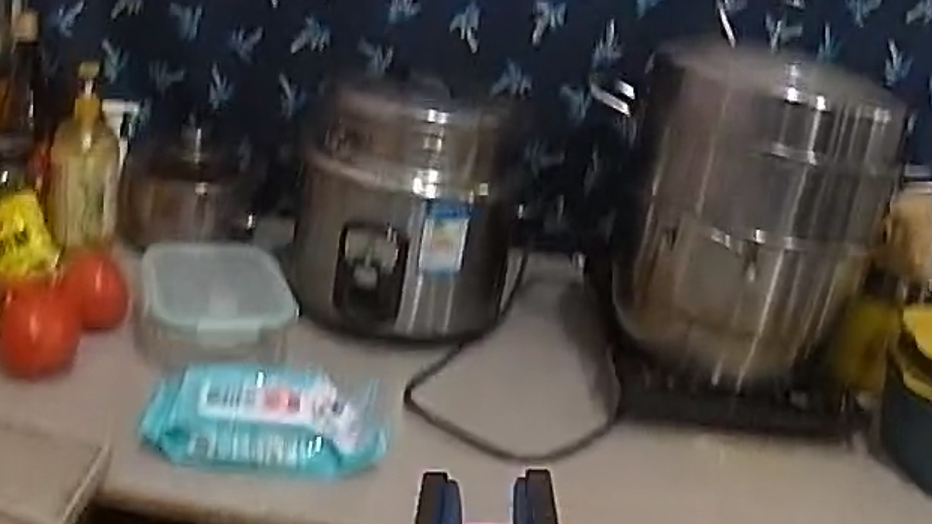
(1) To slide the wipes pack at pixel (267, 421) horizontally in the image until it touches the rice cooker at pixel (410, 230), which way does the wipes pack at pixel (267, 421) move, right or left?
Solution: right
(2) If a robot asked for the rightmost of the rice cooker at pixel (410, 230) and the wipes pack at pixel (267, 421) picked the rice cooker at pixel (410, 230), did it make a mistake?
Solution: no
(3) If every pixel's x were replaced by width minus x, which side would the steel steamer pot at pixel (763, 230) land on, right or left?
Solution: left
